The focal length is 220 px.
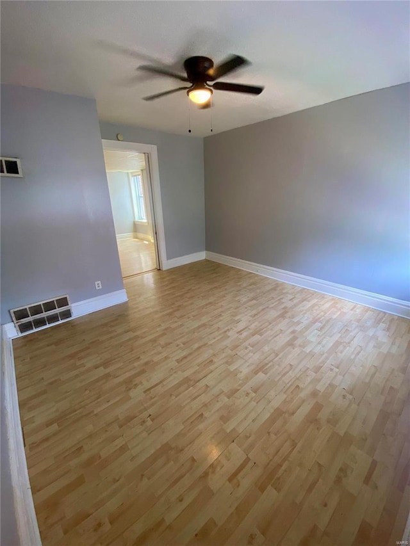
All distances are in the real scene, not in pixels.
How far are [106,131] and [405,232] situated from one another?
4.15m

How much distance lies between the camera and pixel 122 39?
1532 millimetres

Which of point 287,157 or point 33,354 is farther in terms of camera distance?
point 287,157

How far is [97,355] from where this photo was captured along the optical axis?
220 cm

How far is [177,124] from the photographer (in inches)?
137

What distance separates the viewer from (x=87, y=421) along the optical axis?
1.55 meters

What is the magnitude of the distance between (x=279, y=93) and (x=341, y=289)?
8.38ft

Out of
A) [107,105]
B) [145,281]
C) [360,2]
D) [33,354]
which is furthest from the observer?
[145,281]

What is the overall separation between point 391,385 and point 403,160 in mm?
2258

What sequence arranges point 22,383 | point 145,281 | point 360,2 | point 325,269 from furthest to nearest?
1. point 145,281
2. point 325,269
3. point 22,383
4. point 360,2

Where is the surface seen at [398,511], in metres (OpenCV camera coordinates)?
(0.93, 1.15, 1.08)

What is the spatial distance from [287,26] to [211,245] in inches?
146

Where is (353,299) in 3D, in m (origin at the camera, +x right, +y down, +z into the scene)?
(2.01, 0.36, 3.04)

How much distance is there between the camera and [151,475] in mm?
1239

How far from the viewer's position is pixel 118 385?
1.83m

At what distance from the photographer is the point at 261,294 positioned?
3.34m

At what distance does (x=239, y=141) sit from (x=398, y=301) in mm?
3331

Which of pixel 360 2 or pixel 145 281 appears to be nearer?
pixel 360 2

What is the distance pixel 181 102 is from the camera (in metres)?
2.60

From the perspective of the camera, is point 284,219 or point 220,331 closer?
point 220,331

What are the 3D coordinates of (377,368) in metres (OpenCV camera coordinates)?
(1.47, 0.82, 1.93)

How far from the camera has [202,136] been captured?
14.3 ft

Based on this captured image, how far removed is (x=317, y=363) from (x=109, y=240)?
2.78m
